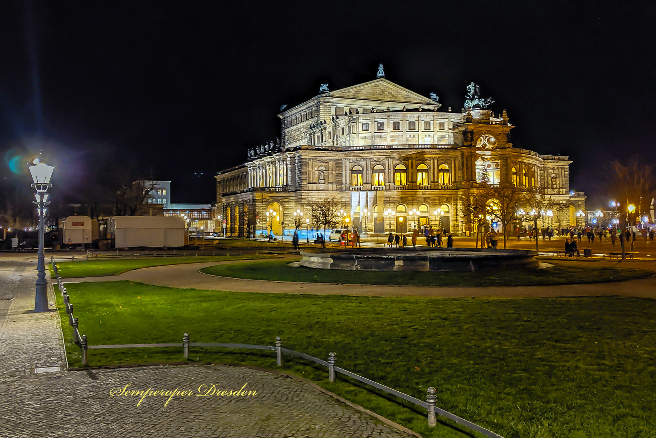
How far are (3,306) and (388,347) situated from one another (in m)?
15.2

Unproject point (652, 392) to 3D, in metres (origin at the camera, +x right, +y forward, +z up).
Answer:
(5.26, 9.03, -2.82)

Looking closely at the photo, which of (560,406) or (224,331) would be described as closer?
(560,406)

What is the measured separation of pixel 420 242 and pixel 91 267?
49.3 metres

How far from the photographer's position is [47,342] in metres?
13.8

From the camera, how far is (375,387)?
960cm

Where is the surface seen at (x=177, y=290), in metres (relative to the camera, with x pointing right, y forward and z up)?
(-6.35, 23.56, -3.04)

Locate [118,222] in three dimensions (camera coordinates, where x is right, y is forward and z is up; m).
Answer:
(-22.26, 59.09, -0.37)

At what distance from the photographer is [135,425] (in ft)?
26.3

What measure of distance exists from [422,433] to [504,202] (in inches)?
2567

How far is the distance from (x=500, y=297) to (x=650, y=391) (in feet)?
37.3

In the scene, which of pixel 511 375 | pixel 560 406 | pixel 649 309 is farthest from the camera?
pixel 649 309

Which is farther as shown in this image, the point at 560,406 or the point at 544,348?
the point at 544,348

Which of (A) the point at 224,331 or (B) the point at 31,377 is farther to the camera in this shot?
(A) the point at 224,331

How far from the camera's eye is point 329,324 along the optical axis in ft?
50.3

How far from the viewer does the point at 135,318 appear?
669 inches

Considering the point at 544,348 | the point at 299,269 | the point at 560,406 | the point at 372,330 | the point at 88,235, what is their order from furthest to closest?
the point at 88,235, the point at 299,269, the point at 372,330, the point at 544,348, the point at 560,406

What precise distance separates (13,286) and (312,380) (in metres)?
21.8

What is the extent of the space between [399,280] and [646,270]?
1453 cm

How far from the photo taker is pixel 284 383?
1020cm

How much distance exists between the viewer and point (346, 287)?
24.2 metres

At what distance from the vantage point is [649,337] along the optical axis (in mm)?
13086

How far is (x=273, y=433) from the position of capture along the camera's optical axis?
763 cm
